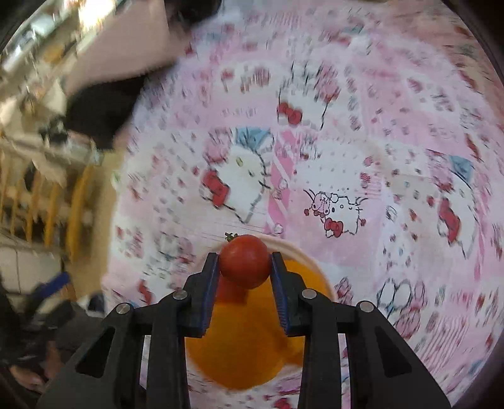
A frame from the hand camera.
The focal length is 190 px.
the small red tomato width: 30 mm
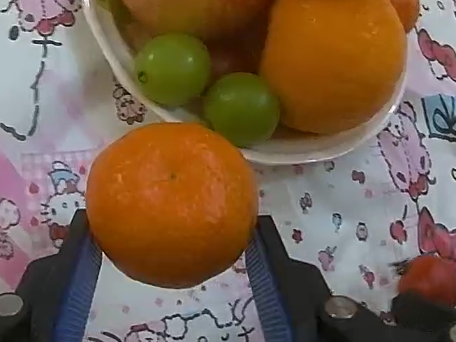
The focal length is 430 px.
the small orange mandarin width: 44 mm
